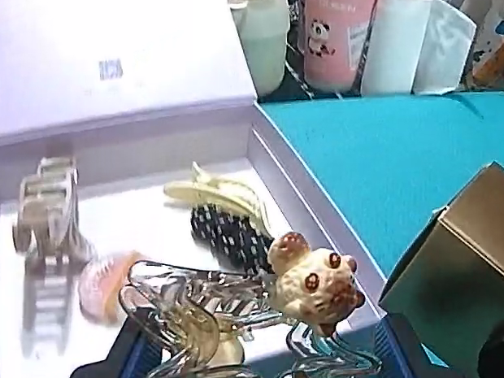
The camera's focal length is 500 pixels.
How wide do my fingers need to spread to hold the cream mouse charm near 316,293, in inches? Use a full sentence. The real-world width of the cream mouse charm near 316,293 is close to 0.9 inches.
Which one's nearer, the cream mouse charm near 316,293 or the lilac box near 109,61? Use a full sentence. Looking at the cream mouse charm near 316,293 and the lilac box near 109,61, what sits nearer the lens is the cream mouse charm.
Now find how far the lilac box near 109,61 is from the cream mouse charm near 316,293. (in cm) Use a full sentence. The vector from the cream mouse charm near 316,293 to the lilac box near 109,61 has a length of 32.7 centimeters.
